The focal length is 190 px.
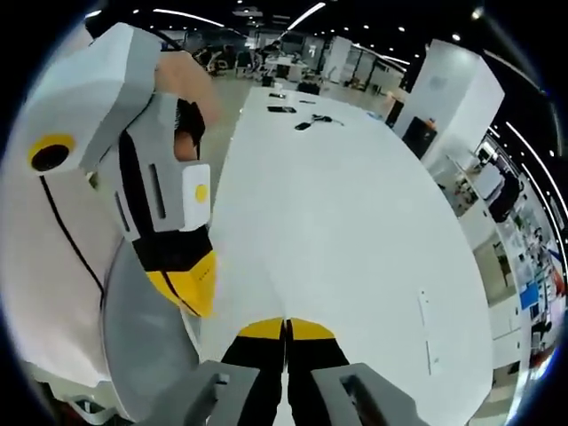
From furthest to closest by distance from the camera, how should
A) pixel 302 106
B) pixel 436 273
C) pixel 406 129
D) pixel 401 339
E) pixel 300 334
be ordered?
pixel 406 129, pixel 302 106, pixel 436 273, pixel 401 339, pixel 300 334

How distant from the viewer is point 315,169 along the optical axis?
0.64 metres

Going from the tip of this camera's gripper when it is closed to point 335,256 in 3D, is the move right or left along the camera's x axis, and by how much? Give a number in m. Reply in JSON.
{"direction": "right", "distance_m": 0.115}

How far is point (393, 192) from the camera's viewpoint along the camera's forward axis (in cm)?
67.8

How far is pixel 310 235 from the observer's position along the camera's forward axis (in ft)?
1.56

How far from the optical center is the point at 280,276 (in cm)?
40.1

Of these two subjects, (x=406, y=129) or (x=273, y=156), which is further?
(x=406, y=129)

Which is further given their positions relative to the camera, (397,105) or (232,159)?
(397,105)

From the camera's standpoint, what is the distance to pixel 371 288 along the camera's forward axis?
42.0 cm

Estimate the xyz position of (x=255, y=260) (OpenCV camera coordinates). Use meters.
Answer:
(-0.066, 0.071, 0.411)

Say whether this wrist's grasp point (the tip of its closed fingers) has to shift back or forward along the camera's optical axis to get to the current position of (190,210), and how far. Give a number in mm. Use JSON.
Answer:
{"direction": "back", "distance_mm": 60}

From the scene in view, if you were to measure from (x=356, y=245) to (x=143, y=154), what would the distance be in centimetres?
50.6

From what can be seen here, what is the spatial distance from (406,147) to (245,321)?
57.48 inches

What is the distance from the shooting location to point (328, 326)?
13.97 inches

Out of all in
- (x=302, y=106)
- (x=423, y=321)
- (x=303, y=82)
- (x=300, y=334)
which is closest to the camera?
(x=300, y=334)

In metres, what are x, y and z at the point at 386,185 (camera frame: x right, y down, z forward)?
(0.430, -0.184, 0.695)

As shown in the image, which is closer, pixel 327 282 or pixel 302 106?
pixel 327 282

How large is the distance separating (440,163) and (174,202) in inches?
118.64

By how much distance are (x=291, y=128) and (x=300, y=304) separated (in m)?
0.78

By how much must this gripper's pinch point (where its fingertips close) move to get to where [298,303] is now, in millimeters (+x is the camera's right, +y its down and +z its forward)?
(18, 102, 247)

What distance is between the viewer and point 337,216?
531 mm

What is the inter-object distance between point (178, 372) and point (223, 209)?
0.40m

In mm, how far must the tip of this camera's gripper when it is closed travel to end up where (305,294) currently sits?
276

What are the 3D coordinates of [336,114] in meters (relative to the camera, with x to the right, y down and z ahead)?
(0.362, -0.795, 1.093)

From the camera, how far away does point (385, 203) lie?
0.62m

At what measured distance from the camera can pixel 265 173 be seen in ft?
1.91

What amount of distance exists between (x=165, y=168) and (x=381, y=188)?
76.0cm
